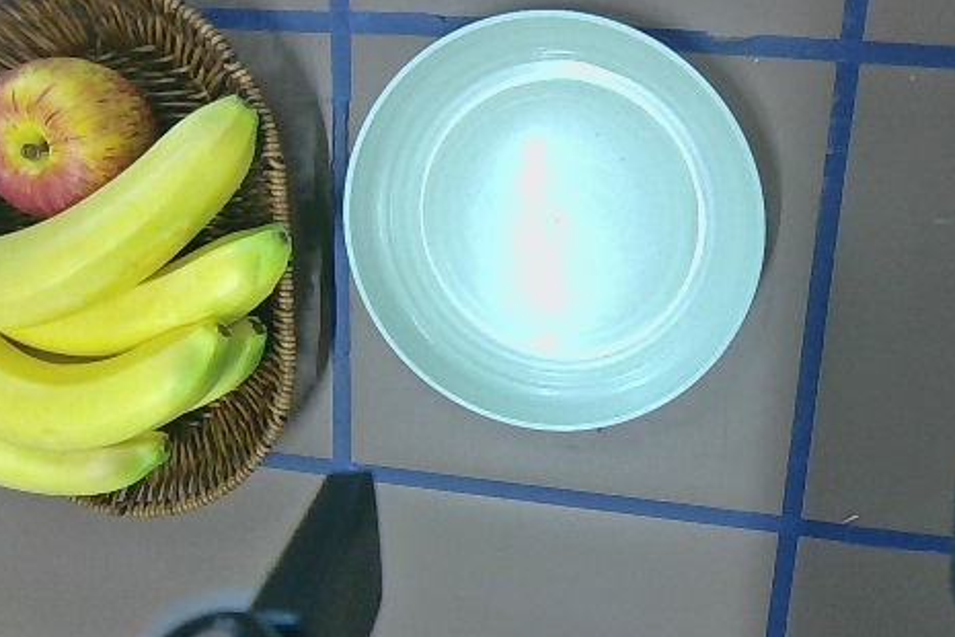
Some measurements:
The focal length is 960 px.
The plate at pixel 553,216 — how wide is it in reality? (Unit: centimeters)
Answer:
About 19.5cm
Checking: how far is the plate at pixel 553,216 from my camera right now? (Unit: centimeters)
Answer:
About 45.7cm
